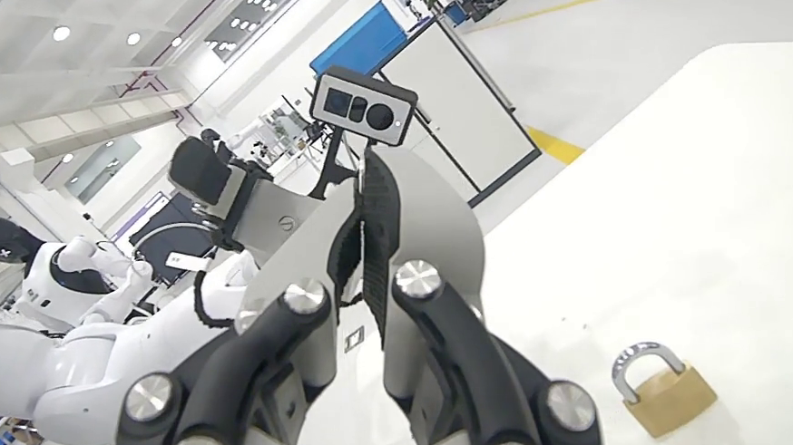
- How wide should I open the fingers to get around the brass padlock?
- It's about 4.1 centimetres across.
